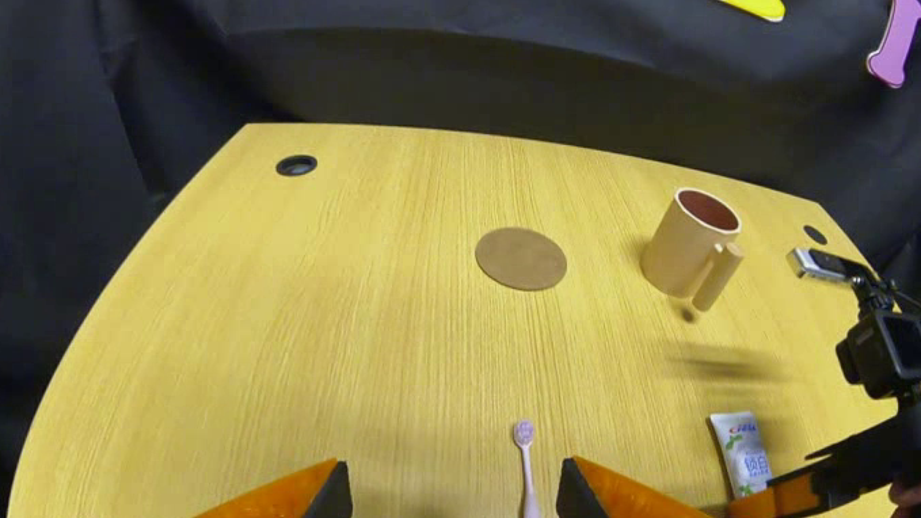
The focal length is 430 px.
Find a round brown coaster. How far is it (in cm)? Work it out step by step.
Position in the image: (521, 258)
Endpoints: (479, 238), (561, 279)
Size in pixels = sqrt((561 - 479)**2 + (279 - 238)**2) = 92 px
Physical size ~ 7.7 cm
Depth = focal length * physical size / size in pixels = 430 * 7.7 / 92 = 36.0 cm
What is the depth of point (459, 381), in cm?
25.8
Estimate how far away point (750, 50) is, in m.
0.395
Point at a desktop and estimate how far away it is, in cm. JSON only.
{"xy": [360, 315], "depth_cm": 28.6}
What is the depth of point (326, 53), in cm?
42.6
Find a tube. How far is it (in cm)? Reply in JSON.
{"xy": [741, 452], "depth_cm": 21.3}
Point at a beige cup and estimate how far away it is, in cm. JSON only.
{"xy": [689, 247], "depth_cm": 29.9}
